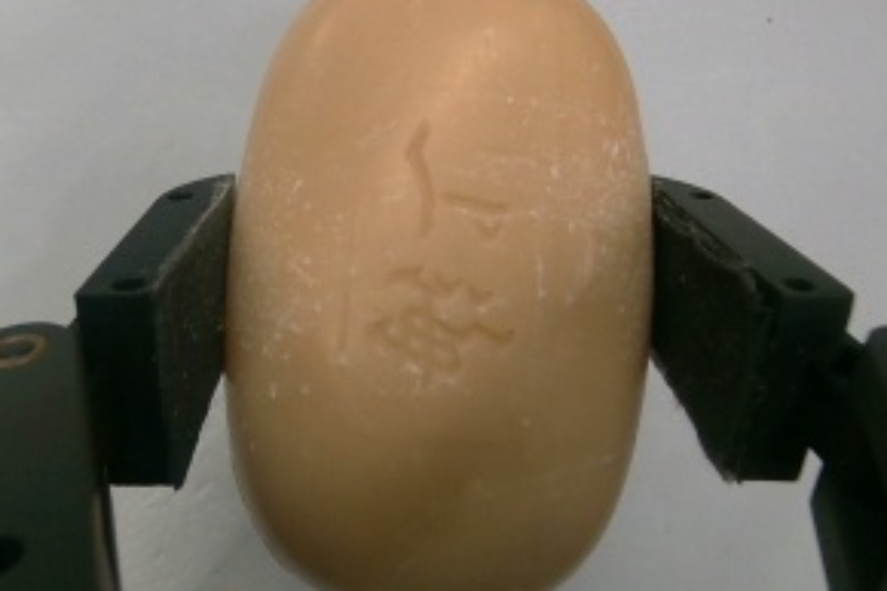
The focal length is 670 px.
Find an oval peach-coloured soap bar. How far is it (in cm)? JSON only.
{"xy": [441, 249], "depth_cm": 7.6}
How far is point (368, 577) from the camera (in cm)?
7.9
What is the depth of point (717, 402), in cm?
8.0
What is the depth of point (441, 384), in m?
0.07
